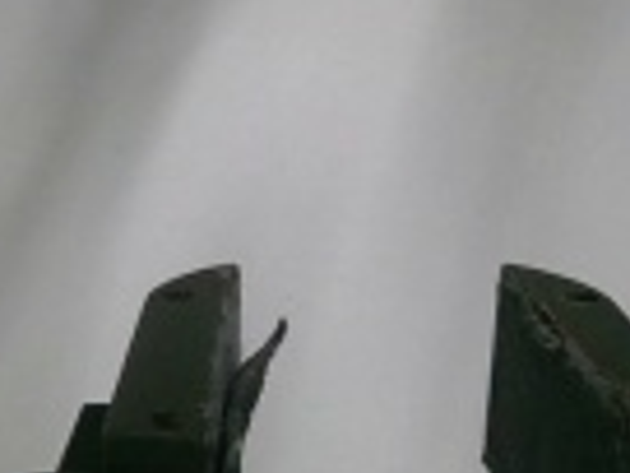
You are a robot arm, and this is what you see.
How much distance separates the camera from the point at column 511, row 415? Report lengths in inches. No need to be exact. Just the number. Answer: 4
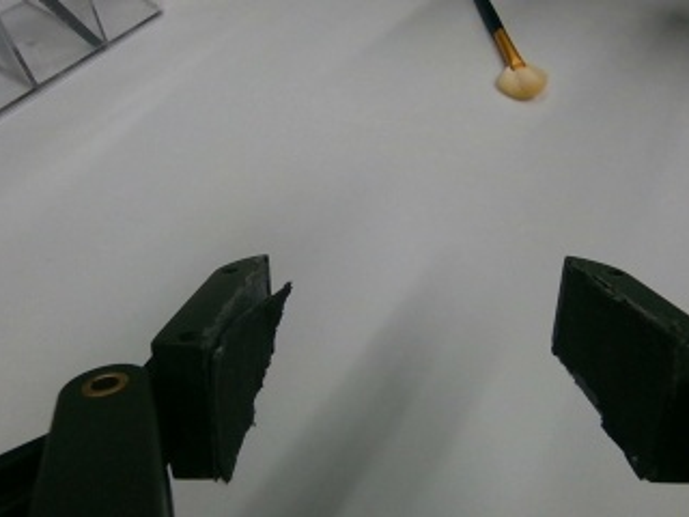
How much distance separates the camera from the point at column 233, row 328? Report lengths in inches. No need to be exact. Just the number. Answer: 3
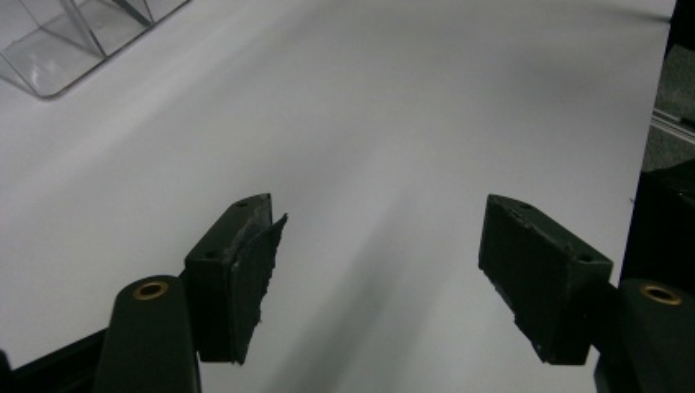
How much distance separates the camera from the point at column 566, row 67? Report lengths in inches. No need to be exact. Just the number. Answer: 10
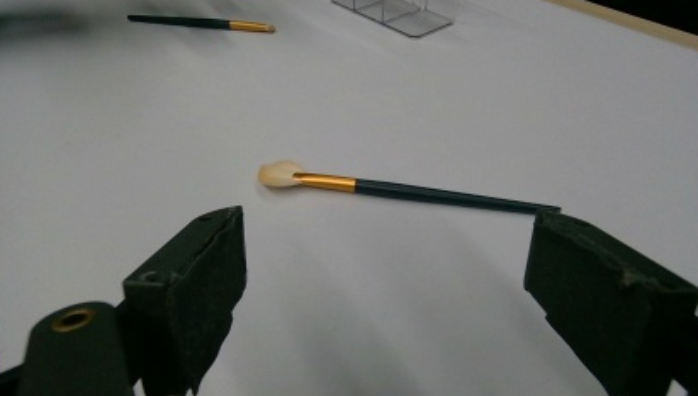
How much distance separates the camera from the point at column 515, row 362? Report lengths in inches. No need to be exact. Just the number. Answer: 6
